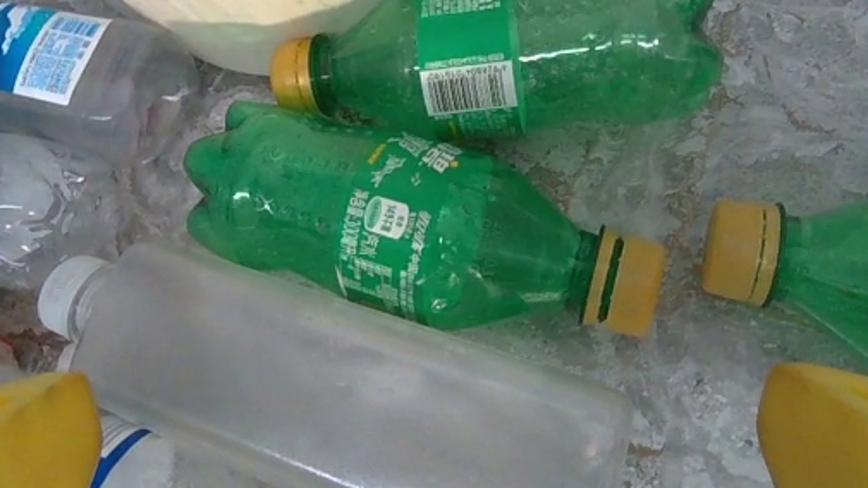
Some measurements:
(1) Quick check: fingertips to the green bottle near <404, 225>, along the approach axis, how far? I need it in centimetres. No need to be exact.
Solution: 10
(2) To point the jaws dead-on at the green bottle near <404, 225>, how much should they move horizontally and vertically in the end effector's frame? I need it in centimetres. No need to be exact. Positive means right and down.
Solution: (-1, 3)
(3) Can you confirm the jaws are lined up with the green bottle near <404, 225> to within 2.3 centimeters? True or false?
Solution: false
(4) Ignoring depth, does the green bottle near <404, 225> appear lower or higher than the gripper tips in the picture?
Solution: higher
